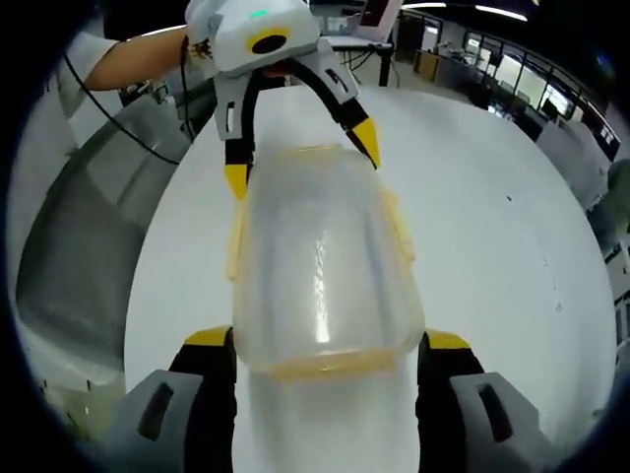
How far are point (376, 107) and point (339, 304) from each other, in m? 0.468 meters
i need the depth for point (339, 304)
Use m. 0.100 meters
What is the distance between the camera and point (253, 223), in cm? 13.3 centimeters
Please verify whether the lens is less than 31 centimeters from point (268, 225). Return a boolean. true
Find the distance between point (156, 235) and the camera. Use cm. 22.3 centimeters
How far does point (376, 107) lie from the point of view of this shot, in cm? 40.4 centimeters
